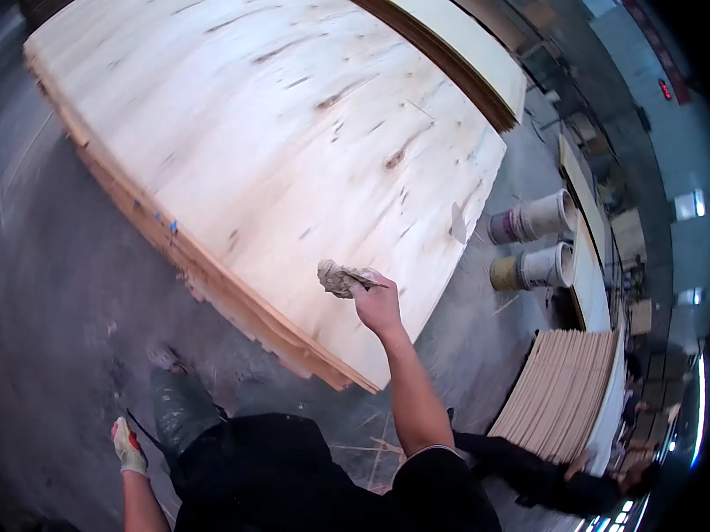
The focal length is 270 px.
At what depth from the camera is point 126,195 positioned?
1.703ft

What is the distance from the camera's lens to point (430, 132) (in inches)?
34.70

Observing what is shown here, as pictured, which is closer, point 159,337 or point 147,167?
point 147,167

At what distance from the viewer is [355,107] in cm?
75.5

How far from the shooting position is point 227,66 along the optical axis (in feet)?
1.900

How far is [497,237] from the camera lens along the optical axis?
6.627ft

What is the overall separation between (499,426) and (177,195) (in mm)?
2454

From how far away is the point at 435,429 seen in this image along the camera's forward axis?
1.263 ft

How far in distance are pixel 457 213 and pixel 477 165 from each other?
282 mm

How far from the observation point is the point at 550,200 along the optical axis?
144.3cm

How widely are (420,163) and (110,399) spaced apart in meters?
1.799

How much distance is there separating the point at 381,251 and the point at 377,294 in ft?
0.986

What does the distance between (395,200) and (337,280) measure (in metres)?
0.382

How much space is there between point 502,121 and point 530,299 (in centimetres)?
159.2

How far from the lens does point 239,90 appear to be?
597 mm

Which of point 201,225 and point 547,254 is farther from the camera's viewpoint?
point 547,254

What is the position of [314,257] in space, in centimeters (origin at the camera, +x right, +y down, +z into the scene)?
(-9.9, -2.1, 66.1)

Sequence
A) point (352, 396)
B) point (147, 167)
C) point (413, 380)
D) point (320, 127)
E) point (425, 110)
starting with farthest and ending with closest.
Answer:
point (352, 396) → point (425, 110) → point (320, 127) → point (147, 167) → point (413, 380)

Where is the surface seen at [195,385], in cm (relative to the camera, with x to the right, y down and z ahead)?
(-47.7, 37.0, 66.5)

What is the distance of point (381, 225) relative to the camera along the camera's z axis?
747 mm

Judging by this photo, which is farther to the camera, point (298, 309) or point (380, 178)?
point (380, 178)

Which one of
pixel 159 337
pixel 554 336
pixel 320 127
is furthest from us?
pixel 554 336

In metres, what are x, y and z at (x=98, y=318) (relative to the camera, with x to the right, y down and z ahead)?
(-1.289, 0.273, 0.900)
